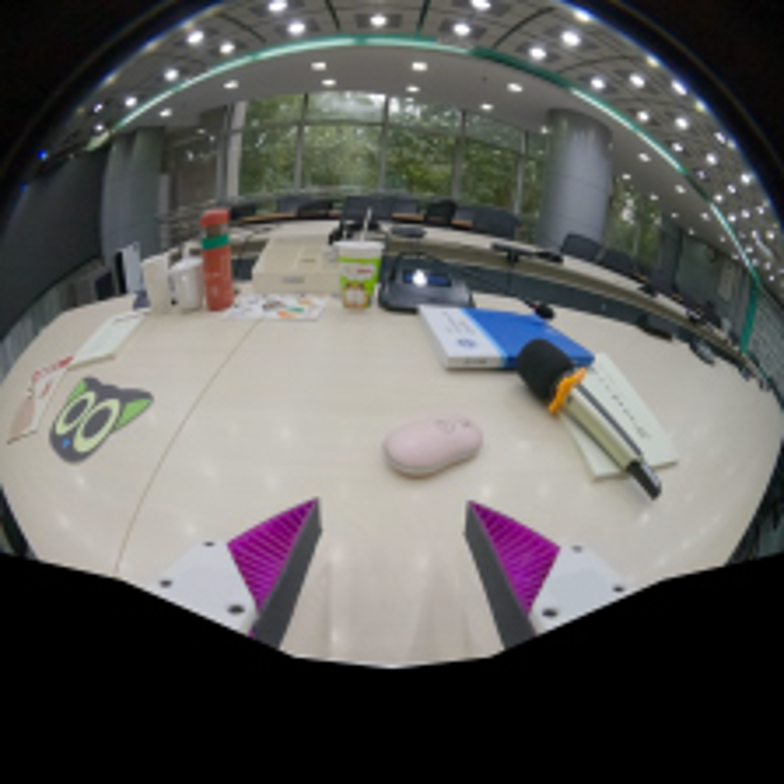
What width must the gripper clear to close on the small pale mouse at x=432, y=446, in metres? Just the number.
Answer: 0.046
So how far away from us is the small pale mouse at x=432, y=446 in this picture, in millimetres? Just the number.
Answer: 274
